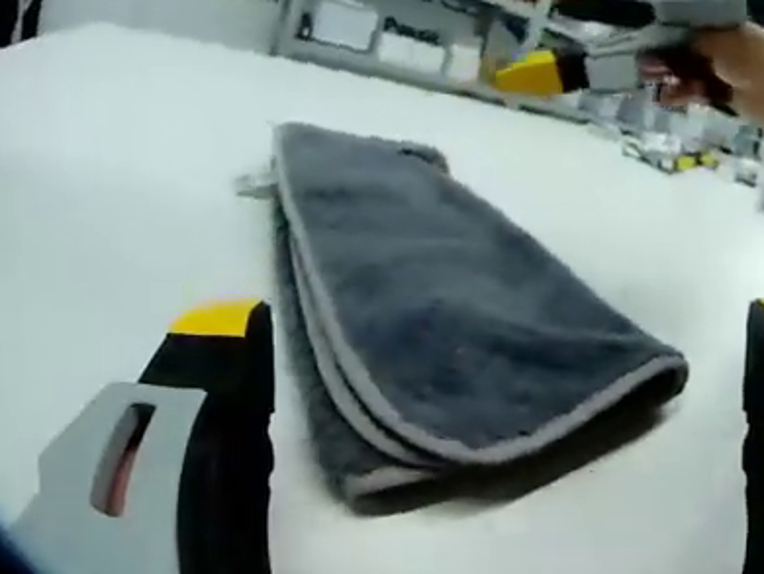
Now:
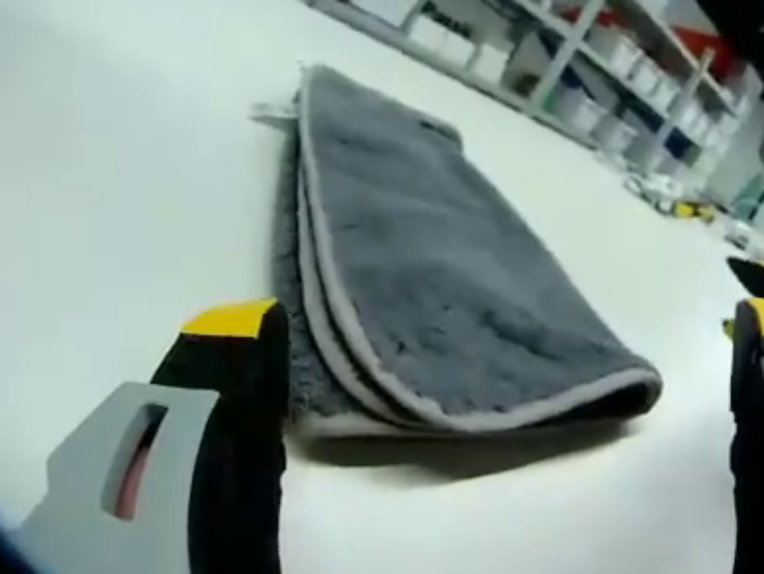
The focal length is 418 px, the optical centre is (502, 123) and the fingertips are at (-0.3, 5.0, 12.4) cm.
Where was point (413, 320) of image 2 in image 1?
[423, 365]
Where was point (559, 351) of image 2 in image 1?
[574, 360]
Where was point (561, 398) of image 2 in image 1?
[582, 408]
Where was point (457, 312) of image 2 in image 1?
[465, 346]
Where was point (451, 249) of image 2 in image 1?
[449, 282]
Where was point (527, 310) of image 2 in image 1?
[535, 326]
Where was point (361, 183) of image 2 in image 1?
[350, 235]
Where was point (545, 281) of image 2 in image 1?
[551, 288]
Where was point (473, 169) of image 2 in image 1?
[461, 189]
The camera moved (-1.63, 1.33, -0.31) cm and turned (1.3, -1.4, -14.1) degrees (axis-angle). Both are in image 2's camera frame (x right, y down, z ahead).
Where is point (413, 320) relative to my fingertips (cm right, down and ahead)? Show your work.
Same point in image 1: (423, 365)
Lens distortion: too large to triangulate
Depth by eye ≈ 14.2 cm
Right of the camera ≈ -3.3 cm
Down from the camera ≈ 7.4 cm
From the fingertips = (right, down, depth) − fingertips = (-3.3, 7.4, 14.2) − (-0.3, 5.0, 12.4) = (-3.0, 2.4, 1.8) cm
Between the fingers? no
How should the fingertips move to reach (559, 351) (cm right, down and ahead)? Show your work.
Same point in image 1: (574, 360)
Lens distortion: too large to triangulate
Depth by eye ≈ 16.3 cm
Right of the camera ≈ 2.5 cm
Down from the camera ≈ 10.1 cm
From the fingertips = (right, down, depth) − fingertips = (2.5, 10.1, 16.3) − (-0.3, 5.0, 12.4) = (2.8, 5.1, 3.9) cm
Between the fingers? no
